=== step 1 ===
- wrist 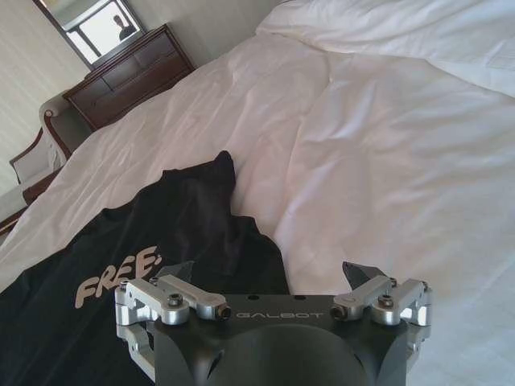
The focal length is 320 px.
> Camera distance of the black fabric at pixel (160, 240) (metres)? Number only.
0.499
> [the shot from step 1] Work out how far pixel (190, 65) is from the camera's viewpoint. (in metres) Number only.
2.942
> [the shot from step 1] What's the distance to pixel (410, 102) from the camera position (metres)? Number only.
0.424
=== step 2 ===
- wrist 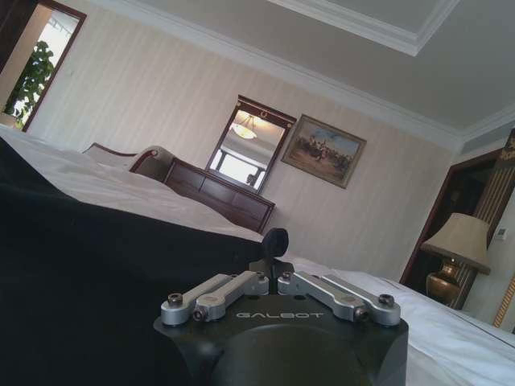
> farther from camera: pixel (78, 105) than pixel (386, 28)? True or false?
True
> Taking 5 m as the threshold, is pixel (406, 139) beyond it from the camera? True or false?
False
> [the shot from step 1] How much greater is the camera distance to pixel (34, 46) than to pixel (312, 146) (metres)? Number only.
2.605
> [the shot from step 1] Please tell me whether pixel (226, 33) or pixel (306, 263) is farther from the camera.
pixel (226, 33)
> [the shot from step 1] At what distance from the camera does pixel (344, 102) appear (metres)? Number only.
0.496
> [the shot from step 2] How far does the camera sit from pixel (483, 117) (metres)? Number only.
3.083
